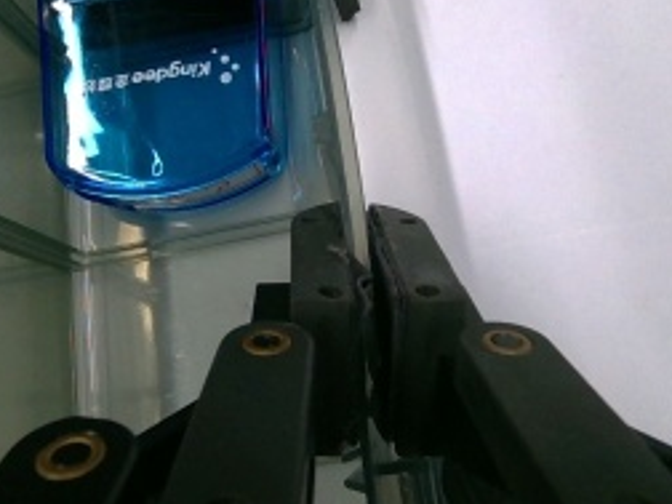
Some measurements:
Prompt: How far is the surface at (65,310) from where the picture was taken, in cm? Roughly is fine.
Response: Approximately 12 centimetres.

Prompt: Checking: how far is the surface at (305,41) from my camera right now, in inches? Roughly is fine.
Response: I'd say 5 inches.

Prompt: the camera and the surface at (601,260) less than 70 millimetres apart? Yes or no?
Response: No.

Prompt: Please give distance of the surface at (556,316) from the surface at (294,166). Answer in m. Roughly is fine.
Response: They're about 0.06 metres apart.

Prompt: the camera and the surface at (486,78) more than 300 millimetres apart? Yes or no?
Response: No.

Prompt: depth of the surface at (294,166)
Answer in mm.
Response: I'd estimate 127 millimetres.

